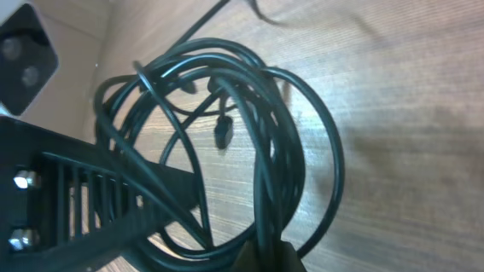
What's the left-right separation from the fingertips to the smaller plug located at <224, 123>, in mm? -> From here, 47 millimeters to the left.
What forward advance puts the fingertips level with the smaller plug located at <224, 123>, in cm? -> 19.2 centimeters forward.
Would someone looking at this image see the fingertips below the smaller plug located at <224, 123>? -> Yes.
